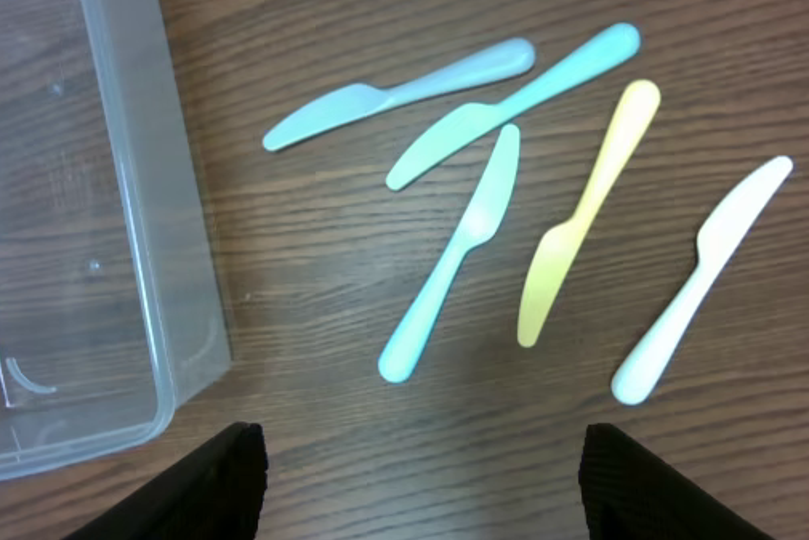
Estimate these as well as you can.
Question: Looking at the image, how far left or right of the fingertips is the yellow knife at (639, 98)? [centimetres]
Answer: Maybe 13.3 centimetres right.

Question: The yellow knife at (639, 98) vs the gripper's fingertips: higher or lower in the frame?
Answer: In the frame, the yellow knife at (639, 98) appears higher than the gripper's fingertips.

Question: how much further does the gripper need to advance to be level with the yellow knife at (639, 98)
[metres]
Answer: Looks like 0.249 metres.

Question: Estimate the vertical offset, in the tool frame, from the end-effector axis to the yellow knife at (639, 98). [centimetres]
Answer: You'd move 3.2 centimetres up.

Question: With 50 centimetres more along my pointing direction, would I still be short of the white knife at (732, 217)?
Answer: No

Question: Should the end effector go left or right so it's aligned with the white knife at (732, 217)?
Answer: Right, as far as I can tell.

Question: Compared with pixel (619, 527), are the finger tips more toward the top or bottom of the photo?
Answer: The finger tips are closer to the top edge than pixel (619, 527).

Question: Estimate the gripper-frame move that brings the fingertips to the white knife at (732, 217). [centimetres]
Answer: Shift 18.8 centimetres right, 3.2 centimetres down and 21.9 centimetres forward.

